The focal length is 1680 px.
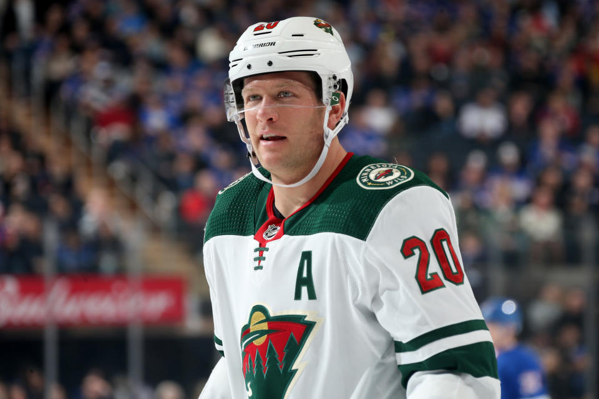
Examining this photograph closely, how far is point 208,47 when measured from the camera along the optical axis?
2187 cm

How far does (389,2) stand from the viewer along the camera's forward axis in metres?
24.5

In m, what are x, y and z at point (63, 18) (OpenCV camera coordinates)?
(-3.05, -2.34, 21.67)

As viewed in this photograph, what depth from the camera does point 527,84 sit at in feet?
66.8

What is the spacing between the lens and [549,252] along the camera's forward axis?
13.7 m

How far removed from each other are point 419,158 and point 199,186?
7.95 feet

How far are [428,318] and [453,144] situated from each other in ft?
48.3

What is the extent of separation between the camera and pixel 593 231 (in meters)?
13.5

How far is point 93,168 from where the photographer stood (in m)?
19.5

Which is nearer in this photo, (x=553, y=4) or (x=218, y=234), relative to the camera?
(x=218, y=234)

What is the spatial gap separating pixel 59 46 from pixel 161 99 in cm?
165

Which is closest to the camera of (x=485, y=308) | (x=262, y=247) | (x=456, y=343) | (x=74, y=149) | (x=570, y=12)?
(x=456, y=343)

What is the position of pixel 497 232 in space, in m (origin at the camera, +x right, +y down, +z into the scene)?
(1.62, 0.27, 13.73)

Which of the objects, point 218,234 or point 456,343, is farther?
point 218,234

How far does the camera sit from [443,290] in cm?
335

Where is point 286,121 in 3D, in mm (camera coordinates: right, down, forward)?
(-31, -178, 3834)

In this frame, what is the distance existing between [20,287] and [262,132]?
9507 mm

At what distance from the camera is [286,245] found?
379cm

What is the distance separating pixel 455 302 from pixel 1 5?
20243mm

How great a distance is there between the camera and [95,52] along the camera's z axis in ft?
66.7

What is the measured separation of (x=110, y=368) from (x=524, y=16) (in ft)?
41.3

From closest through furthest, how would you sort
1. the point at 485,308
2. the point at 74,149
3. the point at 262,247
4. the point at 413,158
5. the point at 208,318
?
the point at 262,247, the point at 485,308, the point at 208,318, the point at 413,158, the point at 74,149

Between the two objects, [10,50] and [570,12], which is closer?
[10,50]
